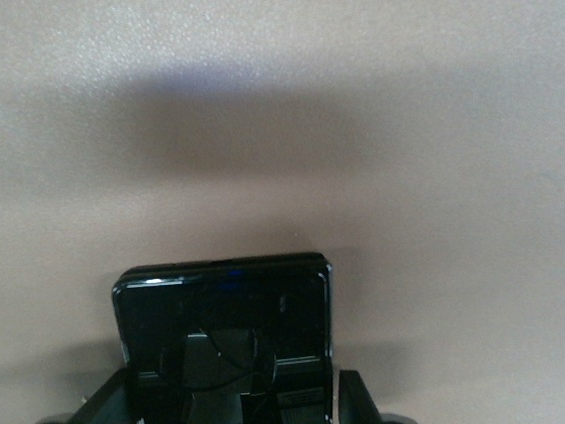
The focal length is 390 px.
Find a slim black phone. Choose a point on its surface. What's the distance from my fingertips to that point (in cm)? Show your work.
Where the fingertips would meet: pixel (241, 382), depth ≈ 16.4 cm
Slim black phone: pixel (226, 339), depth ≈ 13.5 cm
Forward = object depth - fingertip depth = 13.5 - 16.4 = -2.9 cm
Right of the fingertips ≈ -0.3 cm
Down from the fingertips ≈ -2.6 cm
Straight-line distance = √(forward² + right² + down²) = √((-2.9)² + (-0.3)² + (-2.6)²) = 3.9 cm
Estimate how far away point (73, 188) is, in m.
0.120
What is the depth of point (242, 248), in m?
0.132
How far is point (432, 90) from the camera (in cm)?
11.9
